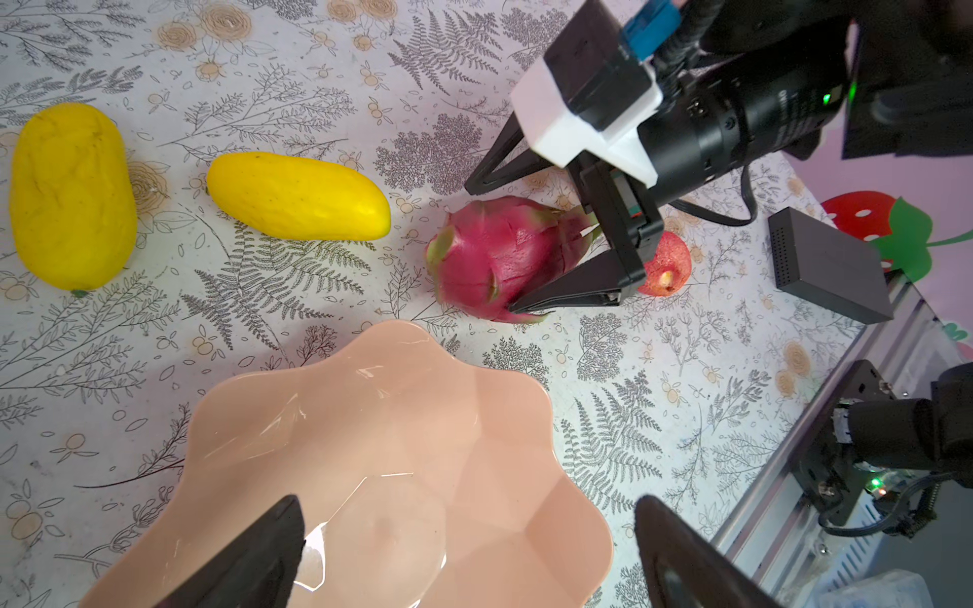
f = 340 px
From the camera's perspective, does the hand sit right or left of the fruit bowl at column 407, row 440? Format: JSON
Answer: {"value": "right"}
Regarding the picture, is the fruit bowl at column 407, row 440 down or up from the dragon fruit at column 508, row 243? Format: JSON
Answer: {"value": "down"}
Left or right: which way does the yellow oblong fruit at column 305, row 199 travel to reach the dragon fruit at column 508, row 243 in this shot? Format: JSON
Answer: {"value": "right"}
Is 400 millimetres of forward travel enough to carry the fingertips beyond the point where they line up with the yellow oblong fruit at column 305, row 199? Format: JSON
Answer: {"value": true}
